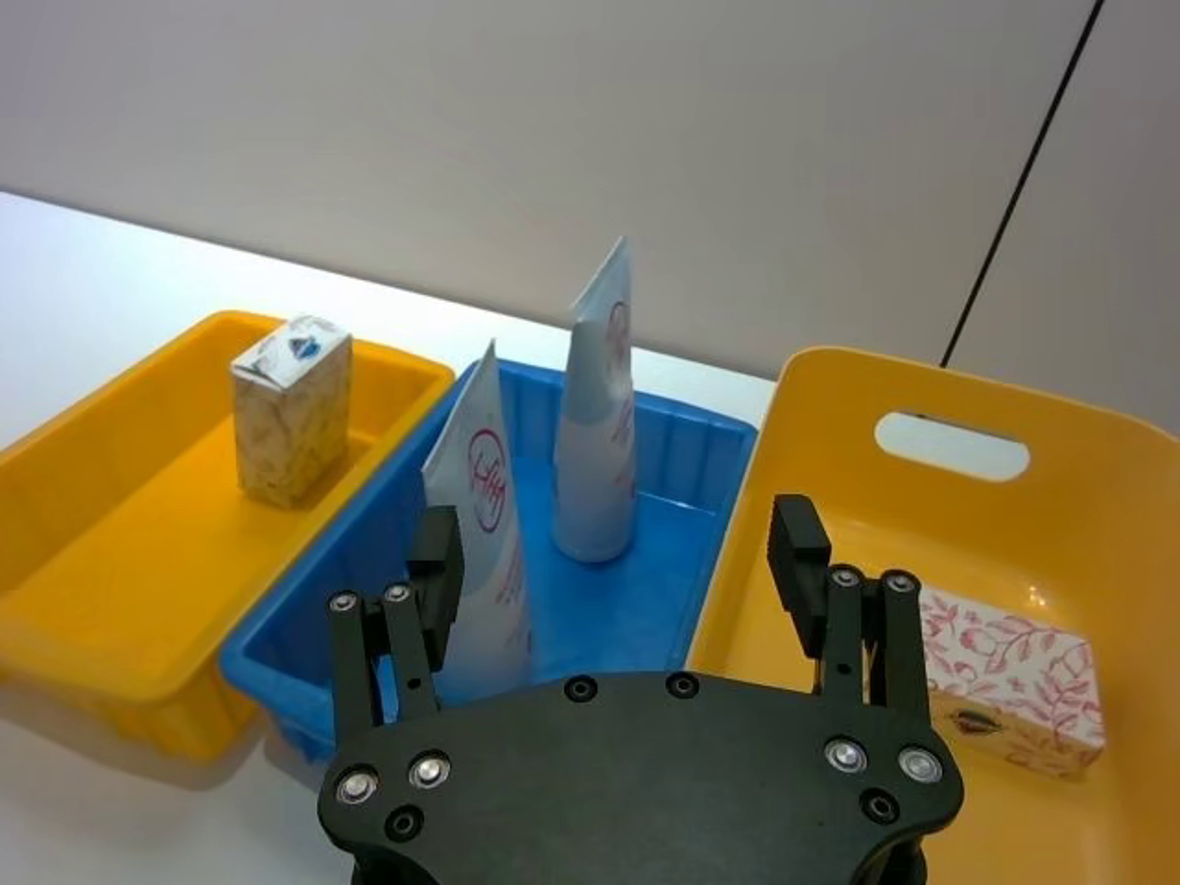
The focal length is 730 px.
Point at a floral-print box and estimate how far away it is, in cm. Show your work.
Position in the image: (1013, 677)
Endpoints: (987, 754), (1029, 618)
Apparent size = sqrt((1029 - 987)^2 + (754 - 618)^2) = 142 px
True size: about 6.9 cm
Distance from the camera = focal length * true size / apparent size = 730 * 6.9 / 142 = 35.5 cm
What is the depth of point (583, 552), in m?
0.395
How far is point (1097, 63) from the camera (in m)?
0.394
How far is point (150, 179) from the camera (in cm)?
67.3
